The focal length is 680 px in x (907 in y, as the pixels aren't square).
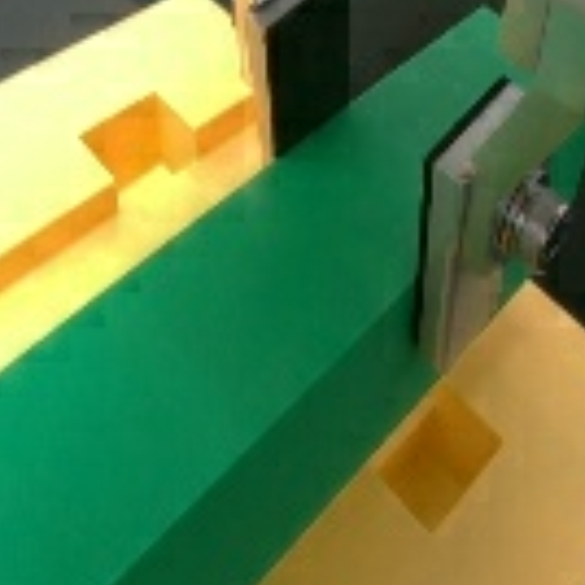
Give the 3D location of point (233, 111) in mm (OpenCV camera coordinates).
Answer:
(-21, -49, 260)

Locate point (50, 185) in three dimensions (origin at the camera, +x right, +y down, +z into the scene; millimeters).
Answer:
(-78, -25, 230)

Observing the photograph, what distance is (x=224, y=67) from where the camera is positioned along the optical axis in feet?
0.89

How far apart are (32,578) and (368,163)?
87 mm

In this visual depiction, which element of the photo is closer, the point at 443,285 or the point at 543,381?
the point at 443,285

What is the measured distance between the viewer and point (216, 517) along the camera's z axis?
0.10 m

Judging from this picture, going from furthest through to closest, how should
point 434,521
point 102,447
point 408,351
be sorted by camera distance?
point 434,521
point 408,351
point 102,447

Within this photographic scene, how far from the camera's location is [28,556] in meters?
0.09

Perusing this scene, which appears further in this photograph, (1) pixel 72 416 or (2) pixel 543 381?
(2) pixel 543 381

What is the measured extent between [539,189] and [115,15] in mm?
323

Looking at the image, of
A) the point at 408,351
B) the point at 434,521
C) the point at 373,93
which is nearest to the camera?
the point at 408,351

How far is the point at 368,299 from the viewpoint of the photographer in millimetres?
121

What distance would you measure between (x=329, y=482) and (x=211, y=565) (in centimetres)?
3.0

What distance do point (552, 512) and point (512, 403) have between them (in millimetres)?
28

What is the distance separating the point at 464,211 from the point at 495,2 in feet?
0.63

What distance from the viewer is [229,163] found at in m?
0.26

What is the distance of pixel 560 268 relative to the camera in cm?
28.3

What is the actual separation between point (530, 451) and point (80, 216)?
150mm

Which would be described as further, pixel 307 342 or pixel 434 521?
pixel 434 521

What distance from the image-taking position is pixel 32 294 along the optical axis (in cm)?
21.7

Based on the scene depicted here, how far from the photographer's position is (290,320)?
0.12 m

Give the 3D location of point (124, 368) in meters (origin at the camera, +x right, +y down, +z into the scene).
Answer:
(-0.027, 0.010, 0.113)

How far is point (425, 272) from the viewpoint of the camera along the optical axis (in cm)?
12.1
